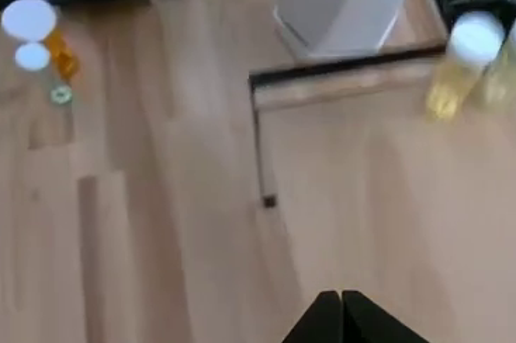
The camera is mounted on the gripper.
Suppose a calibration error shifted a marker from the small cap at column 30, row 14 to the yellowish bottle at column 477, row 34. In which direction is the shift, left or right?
Right.
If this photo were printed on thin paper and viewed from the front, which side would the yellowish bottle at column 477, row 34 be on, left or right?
Right.
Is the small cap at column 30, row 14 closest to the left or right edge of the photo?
Left.
